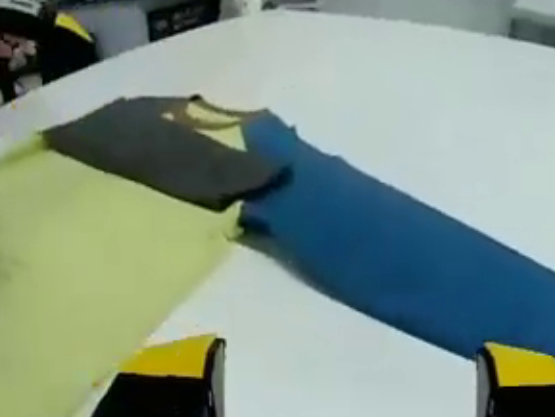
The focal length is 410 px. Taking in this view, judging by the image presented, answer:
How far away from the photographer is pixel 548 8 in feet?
4.75

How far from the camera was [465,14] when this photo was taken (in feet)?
7.12

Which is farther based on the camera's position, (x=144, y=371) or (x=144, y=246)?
(x=144, y=246)

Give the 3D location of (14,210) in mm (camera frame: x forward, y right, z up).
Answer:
(353, -271, -11)

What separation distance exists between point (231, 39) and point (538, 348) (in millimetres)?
848

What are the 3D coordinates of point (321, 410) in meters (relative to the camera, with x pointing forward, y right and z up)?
(0.191, 0.019, -0.105)

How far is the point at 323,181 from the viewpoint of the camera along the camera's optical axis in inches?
14.02

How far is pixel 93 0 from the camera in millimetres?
2263

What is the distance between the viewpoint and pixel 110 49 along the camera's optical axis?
90.52 inches

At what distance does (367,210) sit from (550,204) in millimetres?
168

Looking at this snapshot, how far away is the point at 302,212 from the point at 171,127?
0.23 meters

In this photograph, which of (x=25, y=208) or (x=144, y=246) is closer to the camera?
(x=144, y=246)

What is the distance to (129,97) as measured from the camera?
584mm

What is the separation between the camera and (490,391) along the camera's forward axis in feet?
0.26

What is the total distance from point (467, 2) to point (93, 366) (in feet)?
8.84

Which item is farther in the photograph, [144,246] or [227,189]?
[227,189]

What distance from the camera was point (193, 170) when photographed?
1.265 feet

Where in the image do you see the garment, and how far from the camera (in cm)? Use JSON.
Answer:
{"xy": [185, 220], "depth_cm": 32.7}
